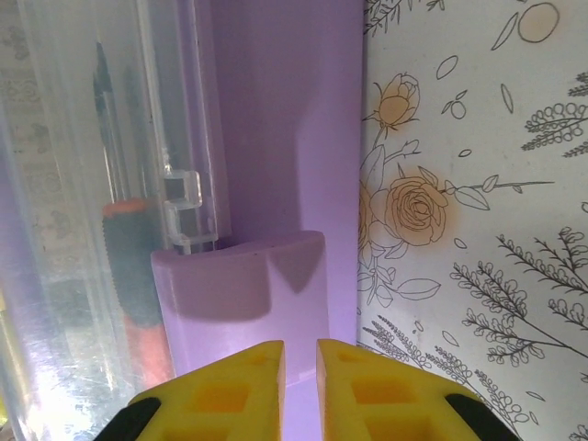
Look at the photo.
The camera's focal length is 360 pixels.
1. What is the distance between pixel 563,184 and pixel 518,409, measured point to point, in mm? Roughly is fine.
74 mm
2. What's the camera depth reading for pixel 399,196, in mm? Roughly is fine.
136 mm
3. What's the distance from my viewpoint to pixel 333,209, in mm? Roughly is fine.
136 mm
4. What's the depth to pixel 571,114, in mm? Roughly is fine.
88 mm
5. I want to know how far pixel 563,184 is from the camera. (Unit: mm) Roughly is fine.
92 mm
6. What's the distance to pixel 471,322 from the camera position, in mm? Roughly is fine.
122 mm
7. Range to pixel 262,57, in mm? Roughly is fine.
113 mm
